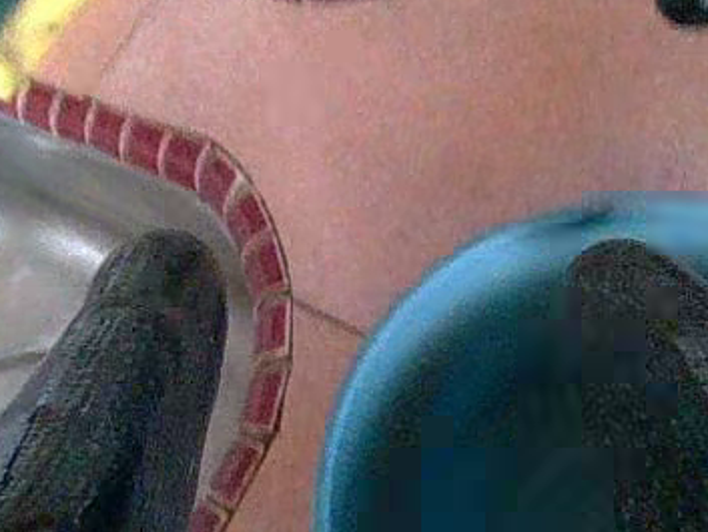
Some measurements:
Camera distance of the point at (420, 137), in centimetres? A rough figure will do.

Looks like 25 cm.

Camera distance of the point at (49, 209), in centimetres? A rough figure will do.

Looks like 44 cm.

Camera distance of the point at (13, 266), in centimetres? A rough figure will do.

Looks like 46 cm.

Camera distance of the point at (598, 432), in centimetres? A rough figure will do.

Looks like 10 cm.

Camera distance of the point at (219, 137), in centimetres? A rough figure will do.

Looks like 27 cm.

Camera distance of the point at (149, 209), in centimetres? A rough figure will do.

Looks like 32 cm.

